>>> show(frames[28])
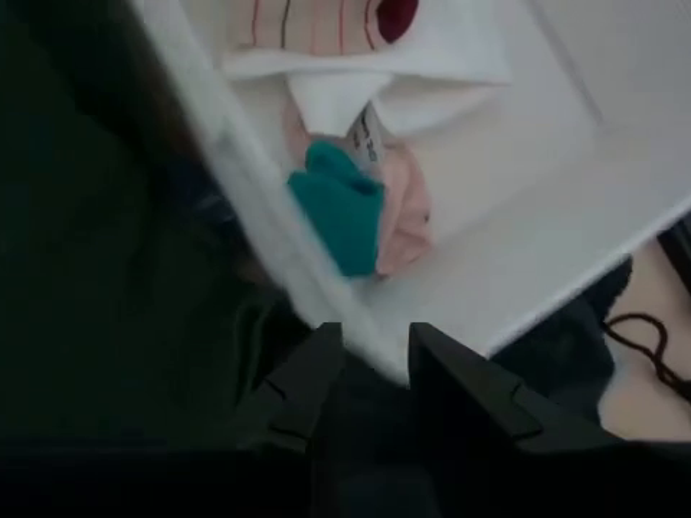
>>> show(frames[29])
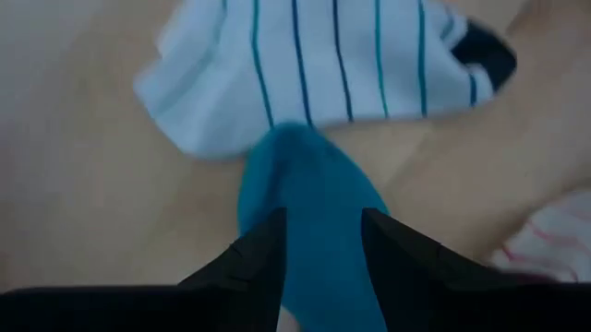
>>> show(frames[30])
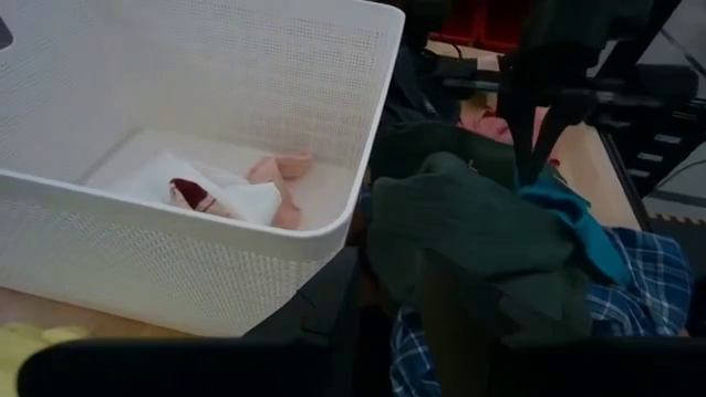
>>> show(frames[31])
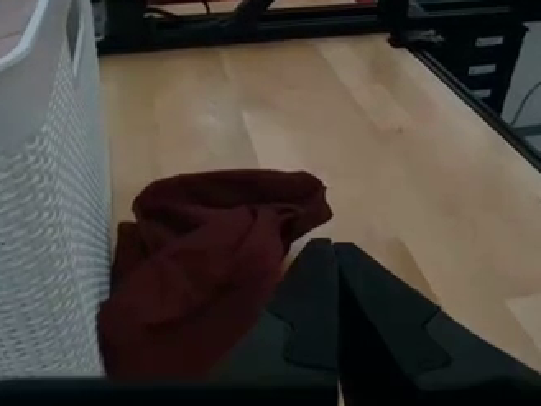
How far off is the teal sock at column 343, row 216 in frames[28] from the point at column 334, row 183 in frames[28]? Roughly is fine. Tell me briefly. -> Around 0.02 m.
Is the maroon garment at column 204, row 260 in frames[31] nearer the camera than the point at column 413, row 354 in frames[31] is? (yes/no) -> No.
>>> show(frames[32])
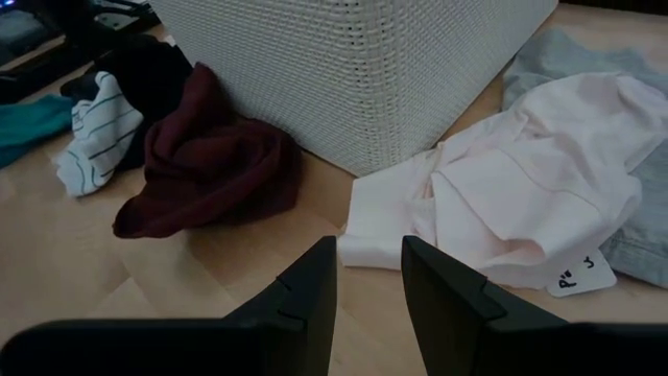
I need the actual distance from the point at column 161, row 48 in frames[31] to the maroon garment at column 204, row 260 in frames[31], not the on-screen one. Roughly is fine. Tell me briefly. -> Around 0.47 m.
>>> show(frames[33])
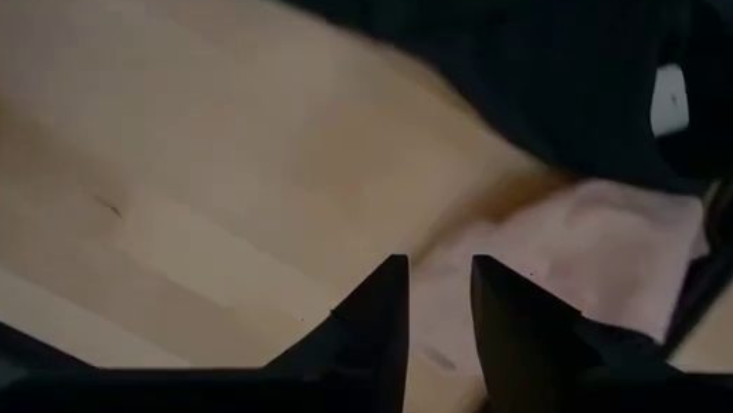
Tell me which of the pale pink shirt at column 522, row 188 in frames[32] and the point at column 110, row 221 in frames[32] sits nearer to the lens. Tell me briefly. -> The pale pink shirt at column 522, row 188 in frames[32] sits closer.
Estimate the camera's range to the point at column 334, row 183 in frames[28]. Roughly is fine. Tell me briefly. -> That's 0.32 m.
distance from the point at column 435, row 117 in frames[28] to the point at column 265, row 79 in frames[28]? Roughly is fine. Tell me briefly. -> Around 0.13 m.
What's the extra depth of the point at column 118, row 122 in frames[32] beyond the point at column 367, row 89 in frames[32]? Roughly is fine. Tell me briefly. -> Depth difference is 0.15 m.
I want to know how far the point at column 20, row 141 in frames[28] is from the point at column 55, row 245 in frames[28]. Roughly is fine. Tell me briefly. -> Approximately 0.05 m.
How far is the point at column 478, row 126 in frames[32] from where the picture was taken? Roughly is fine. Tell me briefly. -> Around 0.27 m.
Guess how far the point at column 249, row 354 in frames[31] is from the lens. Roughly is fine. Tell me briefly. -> 0.06 m, roughly.
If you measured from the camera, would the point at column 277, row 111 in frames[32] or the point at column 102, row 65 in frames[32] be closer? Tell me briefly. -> The point at column 277, row 111 in frames[32] is nearer.
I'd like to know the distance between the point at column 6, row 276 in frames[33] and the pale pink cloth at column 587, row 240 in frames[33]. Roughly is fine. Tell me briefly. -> I'd say 0.33 m.
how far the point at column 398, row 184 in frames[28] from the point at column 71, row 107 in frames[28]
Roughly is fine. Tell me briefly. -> Roughly 0.22 m.
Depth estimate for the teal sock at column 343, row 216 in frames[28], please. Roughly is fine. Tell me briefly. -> Around 0.32 m.
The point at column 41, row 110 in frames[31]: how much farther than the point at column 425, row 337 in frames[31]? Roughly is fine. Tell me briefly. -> Close to 0.09 m.
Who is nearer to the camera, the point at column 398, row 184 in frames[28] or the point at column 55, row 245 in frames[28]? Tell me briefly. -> The point at column 55, row 245 in frames[28] is in front.
